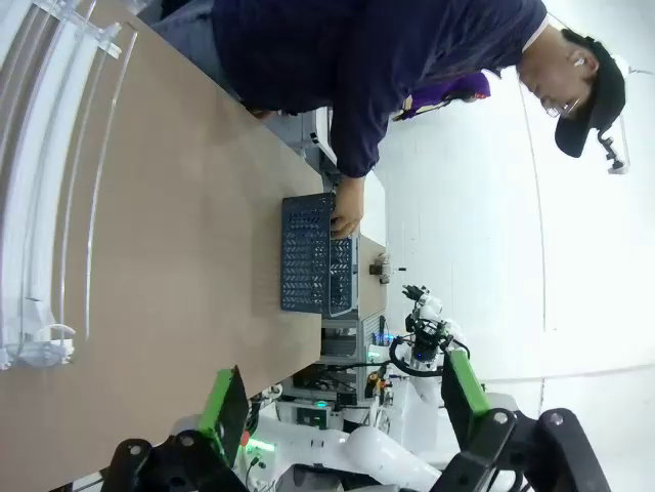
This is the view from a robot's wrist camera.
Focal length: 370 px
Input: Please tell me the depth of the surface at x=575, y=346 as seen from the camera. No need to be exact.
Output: About 12 ft.
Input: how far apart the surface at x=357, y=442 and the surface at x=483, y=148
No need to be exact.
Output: About 14 ft.
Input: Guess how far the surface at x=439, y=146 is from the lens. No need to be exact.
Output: About 14 ft.
